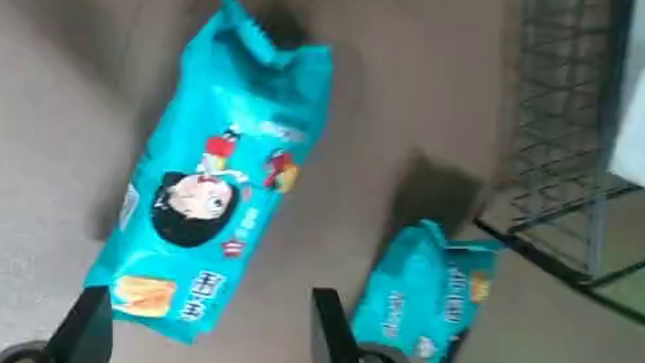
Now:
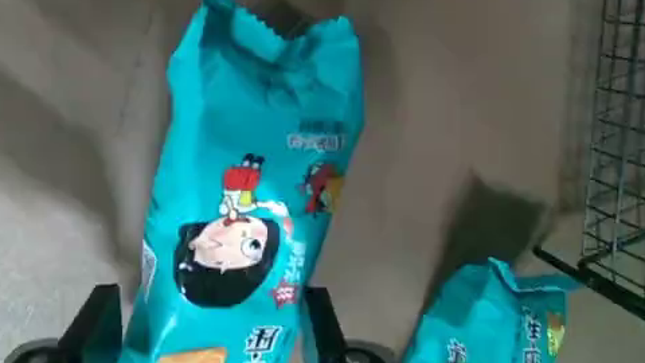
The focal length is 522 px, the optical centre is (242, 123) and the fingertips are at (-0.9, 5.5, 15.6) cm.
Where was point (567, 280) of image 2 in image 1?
[495, 243]
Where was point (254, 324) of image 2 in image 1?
[203, 268]
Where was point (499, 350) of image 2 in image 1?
[426, 296]
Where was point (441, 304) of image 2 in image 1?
[386, 261]
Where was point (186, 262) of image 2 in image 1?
[161, 202]
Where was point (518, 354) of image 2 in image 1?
[442, 300]
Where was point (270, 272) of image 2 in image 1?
[225, 228]
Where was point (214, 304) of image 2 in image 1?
[175, 242]
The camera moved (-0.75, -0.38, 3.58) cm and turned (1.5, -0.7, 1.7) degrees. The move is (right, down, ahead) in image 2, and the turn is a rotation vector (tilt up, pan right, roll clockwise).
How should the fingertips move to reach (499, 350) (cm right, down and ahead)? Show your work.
Match in image 1: (426, 296)
Lens distortion: small
Without the rotation = (426, 296) rotated by (-1.5, 0.7, -1.7) degrees = (440, 306)
Disparity in x = 440 - 499 = -59 px
Pixels from centre = 440 - 242 = 198 px
Depth = (focal length · move right - pixels from centre · move ahead) / disparity = (522 · (-0.75) - 198 · 3.58) / (-59) = (-391.5 - 708.84) / (-59) = -1100.34 / (-59) = 18.6 cm
Right of the camera ≈ 9.3 cm
Down from the camera ≈ 8.2 cm
Offset = (right, down, depth) - fingertips = (9.3, 8.2, 18.6) - (-0.9, 5.5, 15.6) = (10.2, 2.7, 3.0) cm
Is that point where the fingertips would close? no
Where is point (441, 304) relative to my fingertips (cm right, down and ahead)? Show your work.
Match in image 1: (386, 261)
Lens distortion: small
Without the rotation = (386, 261) rotated by (-1.5, 0.7, -1.7) degrees = (398, 272)
Disparity in x = 398 - 441 = -43 px
Pixels from centre = 398 - 242 = 156 px
Depth = (focal length · move right - pixels from centre · move ahead) / disparity = (522 · (-0.75) - 156 · 3.58) / (-43) = (-391.5 - 558.48) / (-43) = -949.98 / (-43) = 22.1 cm
Right of the camera = (x - centre x) · depth / focal length = (441 - 242) · 22.1 / 522 = 8.4 cm
Down from the camera = (y - centre y) · depth / focal length = (304 - 123) · 22.1 / 522 = 7.7 cm
Offset = (right, down, depth) - fingertips = (8.4, 7.7, 22.1) - (-0.9, 5.5, 15.6) = (9.3, 2.2, 6.5) cm
Is that point where the fingertips would close? no
